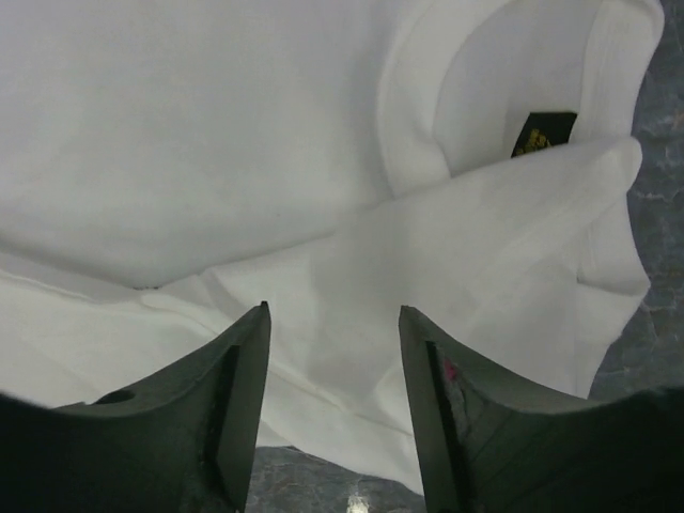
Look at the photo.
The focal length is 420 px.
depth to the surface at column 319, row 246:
0.210m
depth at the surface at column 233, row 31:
0.195m
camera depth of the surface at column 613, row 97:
0.204m
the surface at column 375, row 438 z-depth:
0.221m
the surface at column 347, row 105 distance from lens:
0.202m
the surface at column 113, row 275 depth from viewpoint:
0.211m
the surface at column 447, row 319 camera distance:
0.217m
